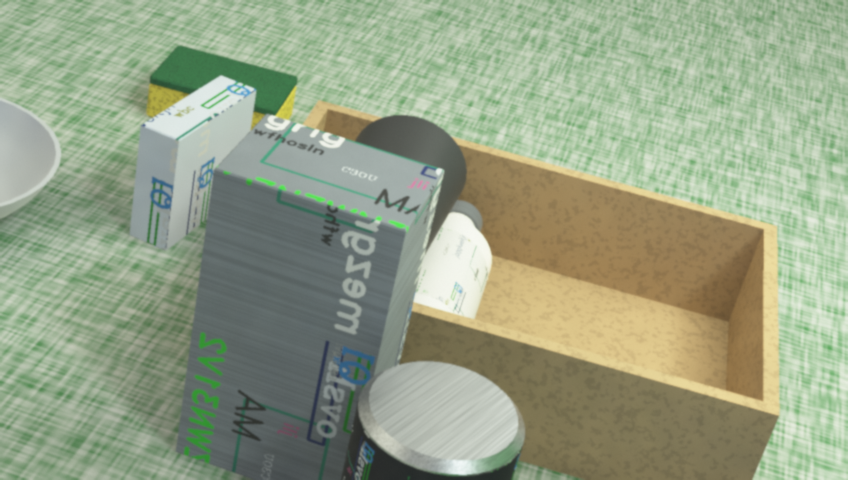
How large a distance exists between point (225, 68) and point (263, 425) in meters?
0.39

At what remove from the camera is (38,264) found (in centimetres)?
83.6

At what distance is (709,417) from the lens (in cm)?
73.3

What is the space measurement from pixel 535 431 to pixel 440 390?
0.476 ft

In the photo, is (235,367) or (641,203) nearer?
(235,367)

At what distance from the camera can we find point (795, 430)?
844 millimetres

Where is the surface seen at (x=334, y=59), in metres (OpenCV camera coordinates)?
(-0.072, -0.145, 1.145)

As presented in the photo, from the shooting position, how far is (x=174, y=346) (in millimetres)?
797

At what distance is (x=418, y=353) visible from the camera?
751 mm

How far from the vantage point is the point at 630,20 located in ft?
4.39

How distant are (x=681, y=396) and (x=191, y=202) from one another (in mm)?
329

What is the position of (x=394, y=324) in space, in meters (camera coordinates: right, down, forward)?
(-0.014, 0.040, 0.678)

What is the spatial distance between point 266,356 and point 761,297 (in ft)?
1.01

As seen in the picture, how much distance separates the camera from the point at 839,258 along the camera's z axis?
103.1 cm

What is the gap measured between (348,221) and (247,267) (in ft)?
0.19

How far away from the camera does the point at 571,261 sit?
927 millimetres

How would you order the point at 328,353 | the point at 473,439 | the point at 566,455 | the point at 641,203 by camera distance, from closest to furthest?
the point at 473,439 < the point at 328,353 < the point at 566,455 < the point at 641,203

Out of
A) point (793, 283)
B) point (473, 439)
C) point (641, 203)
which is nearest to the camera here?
point (473, 439)

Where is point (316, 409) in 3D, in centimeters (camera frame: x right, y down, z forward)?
(-5.2, 8.1, 68.5)

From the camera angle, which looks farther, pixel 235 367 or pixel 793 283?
pixel 793 283

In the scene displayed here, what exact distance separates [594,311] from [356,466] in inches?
12.75

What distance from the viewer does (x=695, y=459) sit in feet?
2.45
